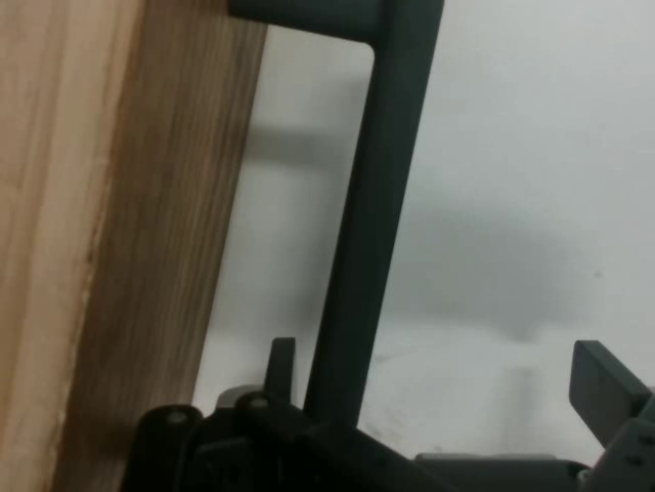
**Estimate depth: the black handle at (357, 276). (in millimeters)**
The black handle at (357, 276) sits about 130 mm away.

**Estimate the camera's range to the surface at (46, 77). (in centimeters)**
About 9.5 cm.

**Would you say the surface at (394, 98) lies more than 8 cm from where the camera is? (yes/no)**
yes

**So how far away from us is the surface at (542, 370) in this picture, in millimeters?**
Maybe 233 mm.

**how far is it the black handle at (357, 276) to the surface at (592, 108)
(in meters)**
Around 0.148 m, point to point.

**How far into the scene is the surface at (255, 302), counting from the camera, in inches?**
It's about 9.4 in away.

